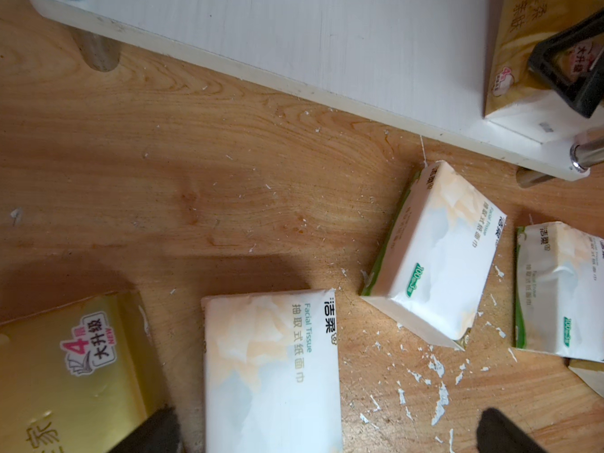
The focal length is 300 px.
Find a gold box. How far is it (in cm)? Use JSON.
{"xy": [20, 399], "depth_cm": 13.0}
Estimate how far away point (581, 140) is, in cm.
33.2
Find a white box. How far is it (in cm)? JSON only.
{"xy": [562, 269], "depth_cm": 31.0}
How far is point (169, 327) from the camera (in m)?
0.22
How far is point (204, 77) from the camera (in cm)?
25.2
